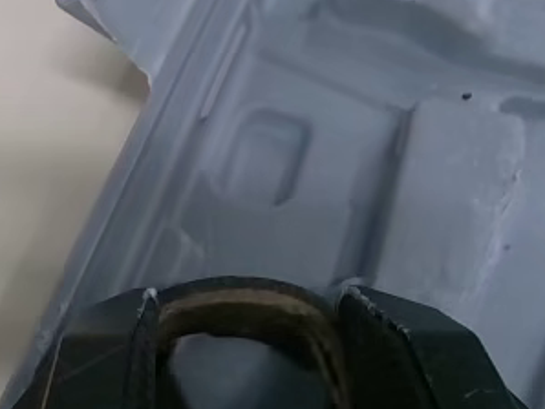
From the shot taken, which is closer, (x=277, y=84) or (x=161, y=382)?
(x=161, y=382)

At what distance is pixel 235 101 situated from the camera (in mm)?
142

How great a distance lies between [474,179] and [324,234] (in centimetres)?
2.6

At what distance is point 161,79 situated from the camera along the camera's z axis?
128 millimetres

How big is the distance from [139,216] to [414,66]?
6.7 centimetres

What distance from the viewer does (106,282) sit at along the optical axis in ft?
0.352

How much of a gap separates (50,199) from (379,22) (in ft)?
0.252

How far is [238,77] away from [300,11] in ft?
0.080

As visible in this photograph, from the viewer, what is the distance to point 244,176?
0.433 feet

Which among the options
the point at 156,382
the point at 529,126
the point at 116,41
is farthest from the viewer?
the point at 529,126

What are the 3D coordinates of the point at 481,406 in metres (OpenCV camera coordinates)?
(0.019, 0.019, 0.068)

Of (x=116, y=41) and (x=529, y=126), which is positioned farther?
(x=529, y=126)

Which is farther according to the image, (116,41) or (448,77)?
(448,77)

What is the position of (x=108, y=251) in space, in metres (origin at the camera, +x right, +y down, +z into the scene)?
(-0.025, 0.007, 0.110)

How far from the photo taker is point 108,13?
122mm

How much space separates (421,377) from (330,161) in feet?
0.225

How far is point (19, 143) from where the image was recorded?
14.5 centimetres

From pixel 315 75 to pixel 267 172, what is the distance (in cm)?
2.7

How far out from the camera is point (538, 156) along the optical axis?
0.468 feet

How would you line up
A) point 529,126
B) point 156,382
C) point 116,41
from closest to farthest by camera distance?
point 156,382, point 116,41, point 529,126

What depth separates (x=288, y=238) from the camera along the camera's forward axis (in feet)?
0.410

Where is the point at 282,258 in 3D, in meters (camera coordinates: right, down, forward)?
(0.001, 0.009, 0.122)

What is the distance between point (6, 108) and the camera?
0.150m
